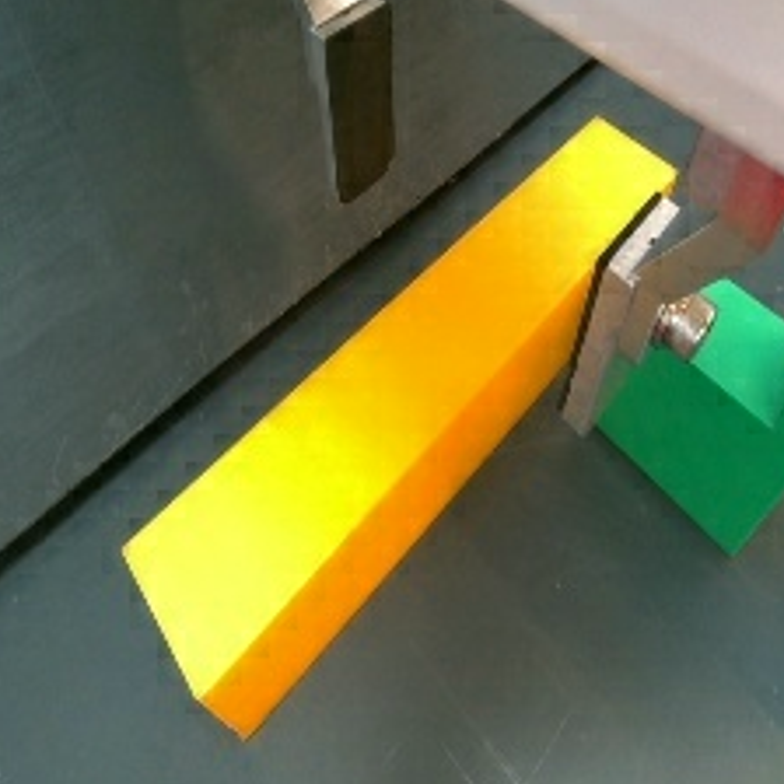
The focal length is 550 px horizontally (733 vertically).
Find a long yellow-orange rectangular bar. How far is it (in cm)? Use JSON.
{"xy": [257, 565], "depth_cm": 13.2}
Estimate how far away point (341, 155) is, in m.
0.134
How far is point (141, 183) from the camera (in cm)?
17.9
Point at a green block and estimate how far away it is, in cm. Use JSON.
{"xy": [726, 432], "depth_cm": 15.2}
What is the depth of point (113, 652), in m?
0.158
